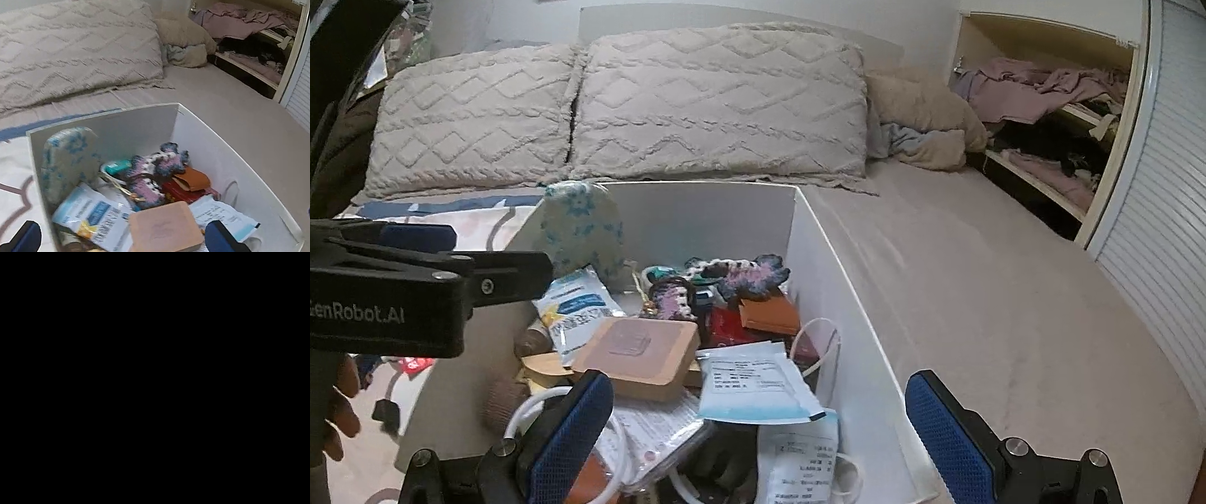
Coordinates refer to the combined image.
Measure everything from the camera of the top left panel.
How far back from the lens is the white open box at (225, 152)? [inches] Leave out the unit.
11.3
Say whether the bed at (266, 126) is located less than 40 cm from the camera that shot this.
no
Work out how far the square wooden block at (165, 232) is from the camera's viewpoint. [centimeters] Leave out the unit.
18.8
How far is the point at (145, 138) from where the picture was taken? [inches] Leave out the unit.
13.7
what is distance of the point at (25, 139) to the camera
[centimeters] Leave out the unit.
31.3
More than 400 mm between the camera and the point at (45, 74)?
yes
